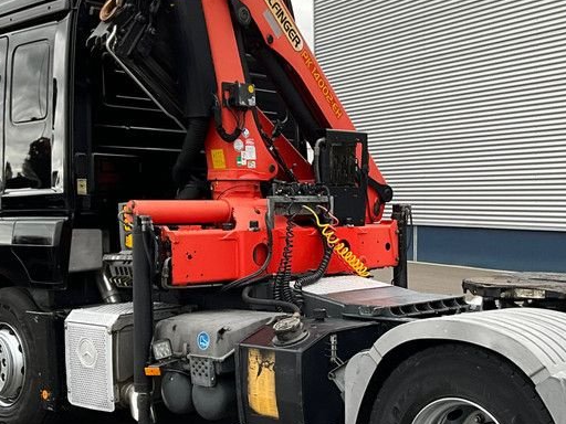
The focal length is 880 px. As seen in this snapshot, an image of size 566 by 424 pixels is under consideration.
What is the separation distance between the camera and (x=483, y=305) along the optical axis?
173 inches

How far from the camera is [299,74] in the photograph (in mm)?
5961

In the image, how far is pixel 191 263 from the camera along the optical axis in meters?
5.04

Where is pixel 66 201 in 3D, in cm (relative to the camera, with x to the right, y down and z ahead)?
(-131, -6, 553)

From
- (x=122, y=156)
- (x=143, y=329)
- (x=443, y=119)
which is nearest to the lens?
(x=143, y=329)

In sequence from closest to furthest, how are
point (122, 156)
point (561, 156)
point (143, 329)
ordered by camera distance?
point (143, 329)
point (122, 156)
point (561, 156)

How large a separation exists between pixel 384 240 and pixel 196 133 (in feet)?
4.70

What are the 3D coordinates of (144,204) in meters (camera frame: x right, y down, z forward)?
(-0.78, -0.04, 5.09)

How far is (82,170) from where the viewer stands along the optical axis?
219 inches

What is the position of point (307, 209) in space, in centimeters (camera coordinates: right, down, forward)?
(16, -2, 549)

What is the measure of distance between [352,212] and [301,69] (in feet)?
3.37

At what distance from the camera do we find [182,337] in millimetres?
4940

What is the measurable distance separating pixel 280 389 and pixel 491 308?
1.14m

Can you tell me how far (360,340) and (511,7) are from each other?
14.3m

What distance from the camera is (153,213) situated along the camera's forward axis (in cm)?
505

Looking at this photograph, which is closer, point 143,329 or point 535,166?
point 143,329

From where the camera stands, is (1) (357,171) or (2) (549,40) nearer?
(1) (357,171)

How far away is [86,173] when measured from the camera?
5576 millimetres

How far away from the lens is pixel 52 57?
18.7ft

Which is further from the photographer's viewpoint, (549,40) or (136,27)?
(549,40)

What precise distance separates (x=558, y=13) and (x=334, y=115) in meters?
11.4

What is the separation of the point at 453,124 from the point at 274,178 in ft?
44.5

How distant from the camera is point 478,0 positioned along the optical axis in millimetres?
17954
